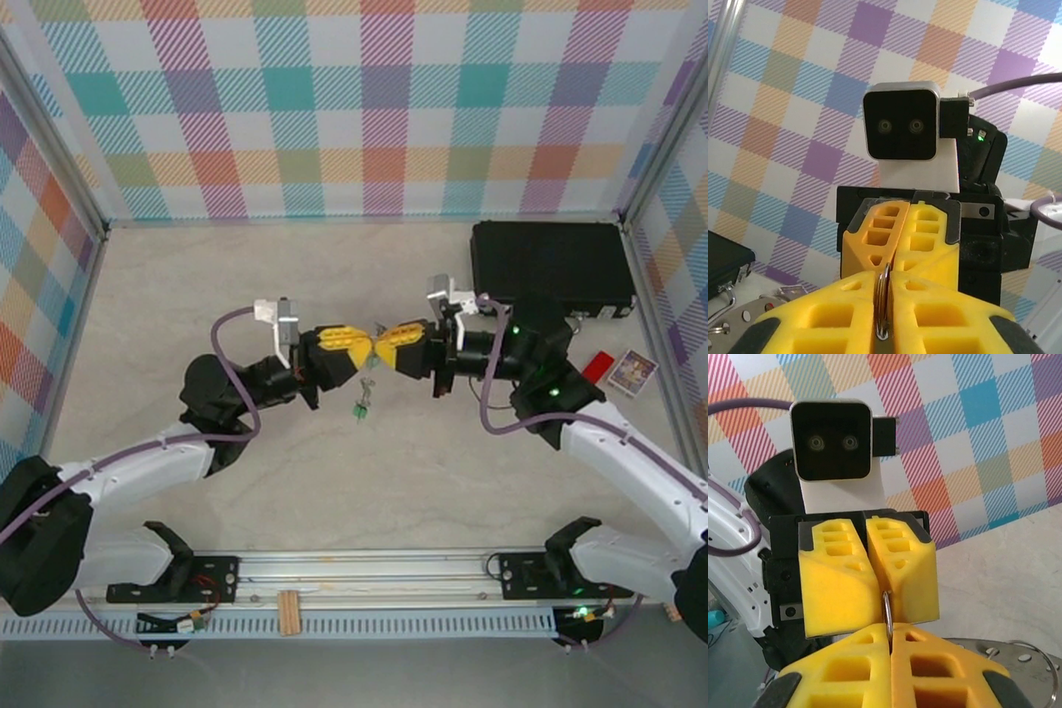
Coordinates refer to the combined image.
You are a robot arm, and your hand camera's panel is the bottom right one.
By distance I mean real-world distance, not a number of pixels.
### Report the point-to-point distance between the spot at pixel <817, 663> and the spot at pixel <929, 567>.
about 2.1 inches

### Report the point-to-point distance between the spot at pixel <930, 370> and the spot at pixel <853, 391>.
about 6.8 inches

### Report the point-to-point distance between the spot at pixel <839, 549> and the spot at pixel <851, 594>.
about 1.0 inches

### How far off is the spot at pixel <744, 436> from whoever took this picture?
about 24.9 inches

